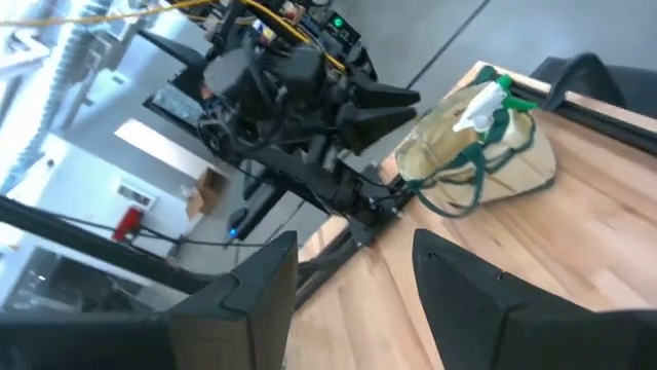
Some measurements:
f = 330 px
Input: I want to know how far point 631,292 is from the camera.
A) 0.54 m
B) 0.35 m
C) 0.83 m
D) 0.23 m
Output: B) 0.35 m
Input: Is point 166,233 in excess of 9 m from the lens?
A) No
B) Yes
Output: A) No
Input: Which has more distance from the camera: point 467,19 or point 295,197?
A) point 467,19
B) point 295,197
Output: B) point 295,197
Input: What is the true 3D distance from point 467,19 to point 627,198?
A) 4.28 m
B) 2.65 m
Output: B) 2.65 m
